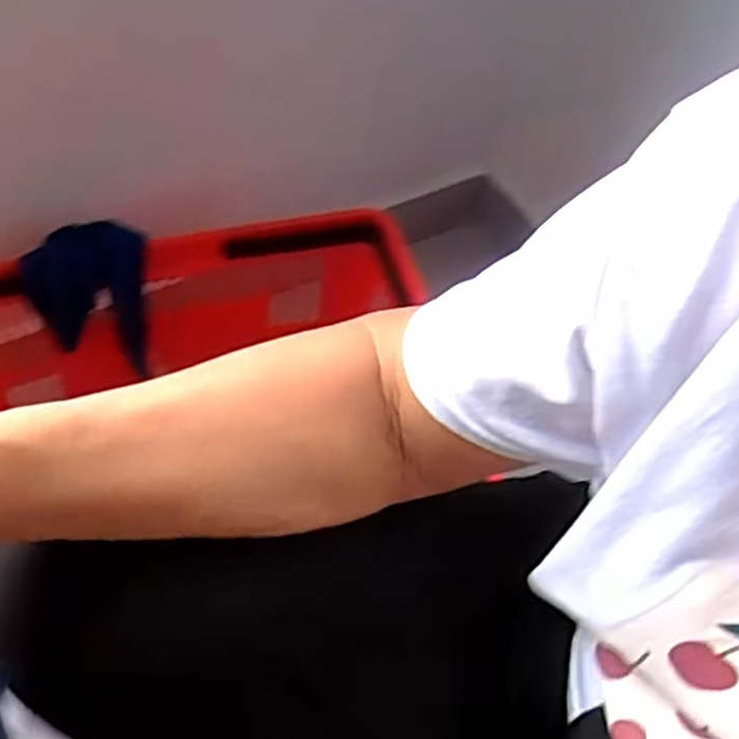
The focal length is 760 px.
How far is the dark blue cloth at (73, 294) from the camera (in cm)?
73.4
